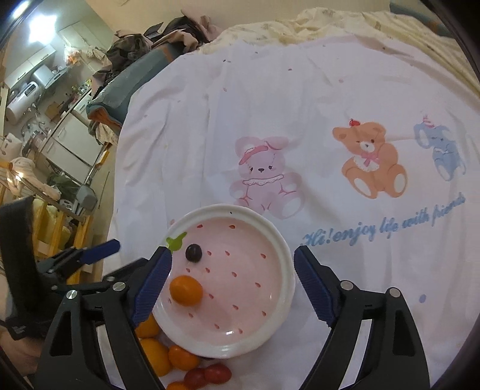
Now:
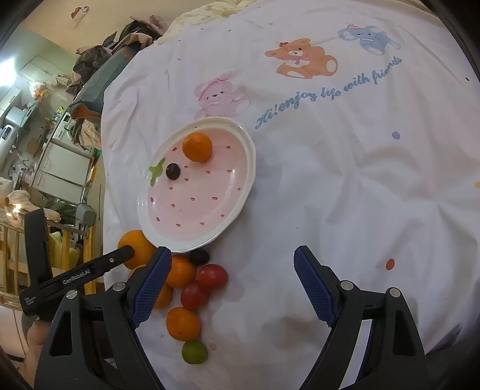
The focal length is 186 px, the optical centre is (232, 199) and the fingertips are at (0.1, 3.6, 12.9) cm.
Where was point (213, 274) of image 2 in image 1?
[219, 372]
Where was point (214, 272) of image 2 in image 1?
[220, 372]
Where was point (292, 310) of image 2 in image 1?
out of view
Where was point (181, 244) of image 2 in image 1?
[192, 342]
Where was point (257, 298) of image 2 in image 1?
out of view
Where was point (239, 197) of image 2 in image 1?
[264, 324]
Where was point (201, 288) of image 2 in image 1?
[205, 378]
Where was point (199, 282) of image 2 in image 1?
[204, 373]
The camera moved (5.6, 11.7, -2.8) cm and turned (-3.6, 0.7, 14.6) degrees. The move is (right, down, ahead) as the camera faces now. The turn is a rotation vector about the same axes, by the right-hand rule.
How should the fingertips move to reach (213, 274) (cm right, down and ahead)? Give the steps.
Match in image 1: (219, 372)
Lens distortion: too large to triangulate
Depth by eye ~ 18.2 cm
Right of the camera ~ -2.0 cm
Down from the camera ~ 7.8 cm
From the fingertips = (right, down, depth) - fingertips = (-2.0, 7.8, 18.2) - (0.1, 3.6, 12.9) = (-2.1, 4.2, 5.3) cm
Between the fingers? no
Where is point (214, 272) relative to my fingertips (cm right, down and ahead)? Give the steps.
Match in image 1: (220, 372)
Lens distortion: too large to triangulate
Depth by eye ~ 18.4 cm
Right of the camera ~ -1.9 cm
Down from the camera ~ 7.7 cm
From the fingertips = (right, down, depth) - fingertips = (-1.9, 7.7, 18.4) - (0.1, 3.6, 12.9) = (-2.0, 4.1, 5.5) cm
Between the fingers? no
